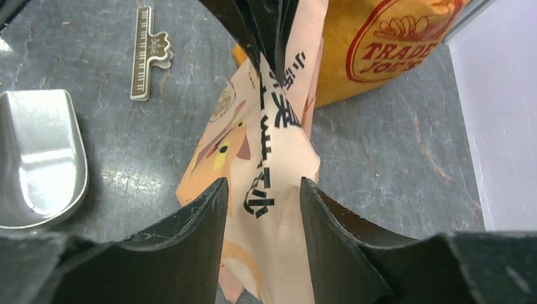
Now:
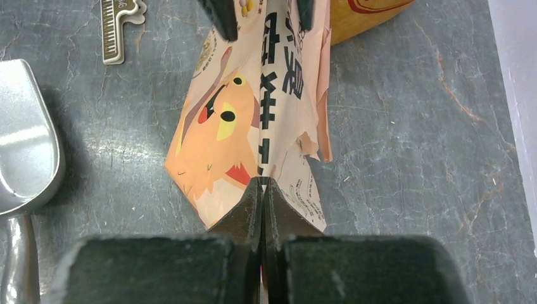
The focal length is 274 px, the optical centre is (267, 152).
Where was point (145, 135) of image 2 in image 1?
[160, 165]
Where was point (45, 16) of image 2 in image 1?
[85, 53]
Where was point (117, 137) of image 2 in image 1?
[134, 165]
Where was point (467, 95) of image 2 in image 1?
[440, 157]
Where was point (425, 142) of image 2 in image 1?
[404, 195]
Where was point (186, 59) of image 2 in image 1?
[203, 103]
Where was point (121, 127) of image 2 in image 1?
[139, 157]
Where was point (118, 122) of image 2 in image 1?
[136, 152]
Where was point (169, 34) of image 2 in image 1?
[190, 79]
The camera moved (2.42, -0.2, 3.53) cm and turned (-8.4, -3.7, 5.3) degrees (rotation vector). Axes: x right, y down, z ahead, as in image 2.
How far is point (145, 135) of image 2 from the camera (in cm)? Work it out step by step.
Match in image 1: (160, 165)
Lens distortion: small
With the camera's turn undone = (160, 165) rotated by (8.4, 3.7, -5.3) degrees = (180, 134)
Parallax in x = 180 - 145 = 35 px
Pixels from centre = 180 - 267 = -87 px
Depth = (focal length * move right - pixels from centre * move ahead) / parallax = (274 * 2.42 - (-87) * 3.53) / 35 = (663.08 - (-307.11)) / 35 = 970.19 / 35 = 27.7 cm
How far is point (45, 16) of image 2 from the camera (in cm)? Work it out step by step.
Match in image 1: (85, 53)
Lens distortion: small
With the camera's turn undone = (85, 53) rotated by (8.4, 3.7, -5.3) degrees = (89, 27)
Parallax in x = 89 - 45 = 44 px
Pixels from centre = 89 - 267 = -178 px
Depth = (focal length * move right - pixels from centre * move ahead) / parallax = (274 * 2.42 - (-178) * 3.53) / 44 = (663.08 - (-628.34)) / 44 = 1291.42 / 44 = 29.4 cm
